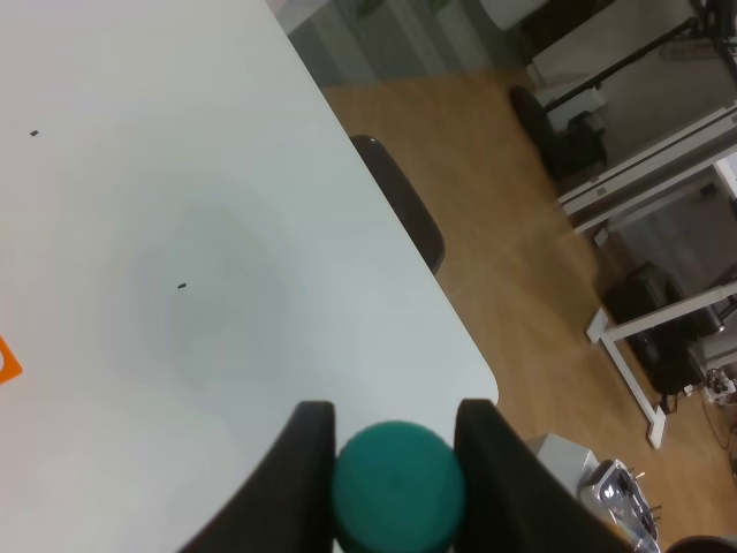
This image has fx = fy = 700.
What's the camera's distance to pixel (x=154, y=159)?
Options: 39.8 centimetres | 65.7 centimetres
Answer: 39.8 centimetres
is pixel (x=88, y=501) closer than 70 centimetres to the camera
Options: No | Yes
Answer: Yes
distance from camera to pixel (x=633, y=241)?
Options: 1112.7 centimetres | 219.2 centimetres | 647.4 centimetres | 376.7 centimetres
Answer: 376.7 centimetres
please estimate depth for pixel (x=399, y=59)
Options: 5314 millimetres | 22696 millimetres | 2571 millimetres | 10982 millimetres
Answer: 2571 millimetres
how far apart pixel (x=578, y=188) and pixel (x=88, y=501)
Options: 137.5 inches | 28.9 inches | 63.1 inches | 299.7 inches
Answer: 137.5 inches
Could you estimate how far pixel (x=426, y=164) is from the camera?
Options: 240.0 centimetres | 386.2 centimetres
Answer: 240.0 centimetres
